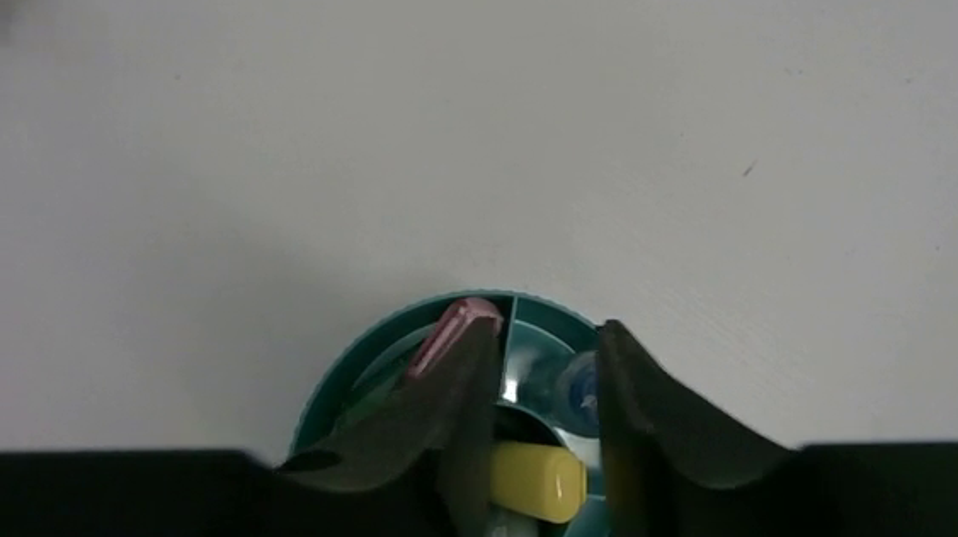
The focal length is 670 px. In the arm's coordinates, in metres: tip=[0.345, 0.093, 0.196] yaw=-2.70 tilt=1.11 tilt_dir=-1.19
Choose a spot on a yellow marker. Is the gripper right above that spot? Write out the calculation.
Yellow marker: pixel (540, 481)
Where the gripper would land: (494, 377)
Gap right in the picture ≈ 0.009 m
Gap up in the picture ≈ -0.040 m
Picture right, in the arm's axes = (cos(yaw), sin(yaw)) = (cos(-2.70), sin(-2.70)) = (-0.904, -0.427)
Picture up, in the arm's axes = (-sin(yaw), cos(yaw)) = (0.427, -0.904)
Move = gap right * picture right + gap up * picture up = 0.009 * (-0.904, -0.427) + (-0.040) * (0.427, -0.904) = (-0.025, 0.032) m
New position = tip + move = (0.345, 0.093) + (-0.025, 0.032) = (0.320, 0.125) m
Distance to move = sqrt((-0.025)^2 + 0.032^2) = 0.041 m
Lined up (within 0.02 m)? 0.041 >= 0.02, so no
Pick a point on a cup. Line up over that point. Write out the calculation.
Cup: pixel (562, 325)
Where the gripper would land: (494, 377)
Gap right in the picture ≈ 0.022 m
Gap up in the picture ≈ 0.017 m
Picture right, in the arm's axes = (cos(yaw), sin(yaw)) = (cos(-2.70), sin(-2.70)) = (-0.904, -0.427)
Picture up, in the arm's axes = (-sin(yaw), cos(yaw)) = (0.427, -0.904)
Move = gap right * picture right + gap up * picture up = 0.022 * (-0.904, -0.427) + 0.017 * (0.427, -0.904) = (-0.013, -0.025) m
New position = tip + move = (0.345, 0.093) + (-0.013, -0.025) = (0.332, 0.068) m
Distance to move = sqrt((-0.013)^2 + (-0.025)^2) = 0.028 m
Lined up already (within 0.02 m)? 0.028 >= 0.02, so no
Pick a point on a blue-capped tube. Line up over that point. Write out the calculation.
Blue-capped tube: pixel (579, 384)
Where the gripper would land: (494, 377)
Gap right in the picture ≈ 0.023 m
Gap up in the picture ≈ -0.009 m
Picture right, in the arm's axes = (cos(yaw), sin(yaw)) = (cos(-2.70), sin(-2.70)) = (-0.904, -0.427)
Picture up, in the arm's axes = (-sin(yaw), cos(yaw)) = (0.427, -0.904)
Move = gap right * picture right + gap up * picture up = 0.023 * (-0.904, -0.427) + (-0.009) * (0.427, -0.904) = (-0.025, -0.002) m
New position = tip + move = (0.345, 0.093) + (-0.025, -0.002) = (0.320, 0.091) m
Distance to move = sqrt((-0.025)^2 + (-0.002)^2) = 0.025 m
Lined up already (within 0.02 m)? 0.025 >= 0.02, so no
